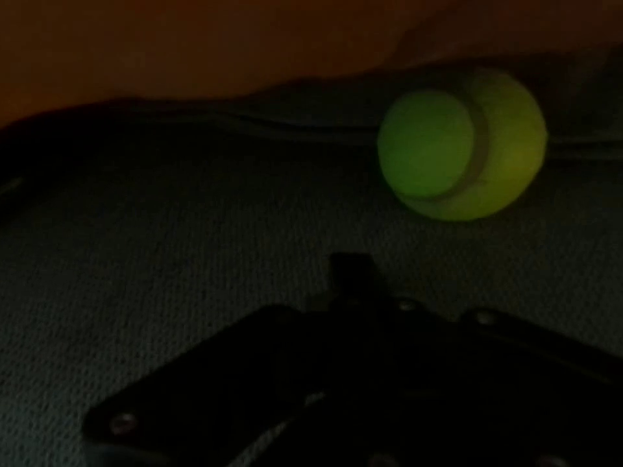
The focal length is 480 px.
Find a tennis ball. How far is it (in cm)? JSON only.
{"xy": [462, 146], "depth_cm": 17.5}
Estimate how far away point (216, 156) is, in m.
0.25
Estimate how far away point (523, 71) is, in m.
0.18
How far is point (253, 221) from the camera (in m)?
0.22
